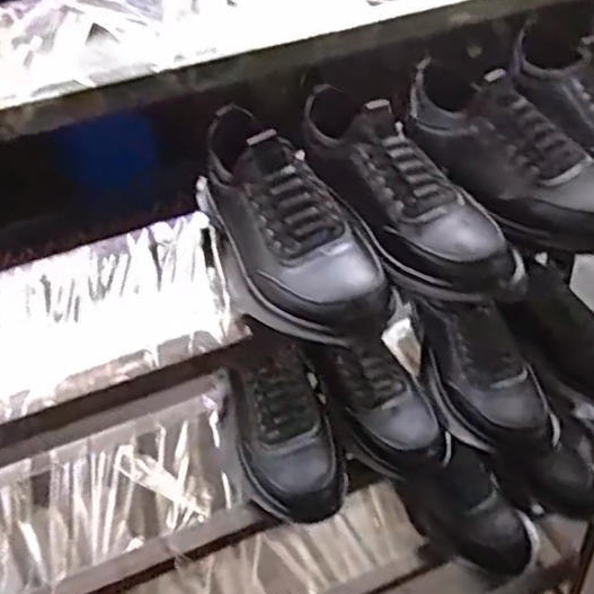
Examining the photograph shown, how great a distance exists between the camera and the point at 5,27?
506mm

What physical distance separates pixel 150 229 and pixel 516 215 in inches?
14.11

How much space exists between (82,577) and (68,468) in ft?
0.515

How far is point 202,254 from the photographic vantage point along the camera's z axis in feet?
2.352

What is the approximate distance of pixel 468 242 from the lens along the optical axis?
0.591 m

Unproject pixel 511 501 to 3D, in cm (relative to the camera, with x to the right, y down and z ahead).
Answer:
(32.3, 30.7, 109.4)

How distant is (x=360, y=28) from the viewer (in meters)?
0.476

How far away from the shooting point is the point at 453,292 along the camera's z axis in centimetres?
60.0

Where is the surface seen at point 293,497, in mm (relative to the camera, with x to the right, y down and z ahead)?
(-3, 212, 776)

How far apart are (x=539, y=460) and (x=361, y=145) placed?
2.190ft

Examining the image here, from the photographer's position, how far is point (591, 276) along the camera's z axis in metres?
1.286

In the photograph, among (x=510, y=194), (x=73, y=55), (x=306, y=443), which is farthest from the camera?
(x=306, y=443)

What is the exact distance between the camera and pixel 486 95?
671mm

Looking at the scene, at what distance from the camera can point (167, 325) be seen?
0.660m

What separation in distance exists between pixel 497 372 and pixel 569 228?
24.6 centimetres

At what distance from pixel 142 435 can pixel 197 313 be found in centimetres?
32.2

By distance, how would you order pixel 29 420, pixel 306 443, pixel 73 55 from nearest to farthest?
1. pixel 73 55
2. pixel 29 420
3. pixel 306 443

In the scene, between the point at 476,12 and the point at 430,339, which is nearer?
the point at 476,12

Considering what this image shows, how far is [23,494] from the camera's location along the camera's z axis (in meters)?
0.883

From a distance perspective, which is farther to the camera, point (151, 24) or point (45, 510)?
point (45, 510)

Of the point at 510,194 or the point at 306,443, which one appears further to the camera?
the point at 306,443

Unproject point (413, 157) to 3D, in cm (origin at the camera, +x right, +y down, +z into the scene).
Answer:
(10.2, -12.3, 63.4)

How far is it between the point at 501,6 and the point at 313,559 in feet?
2.925
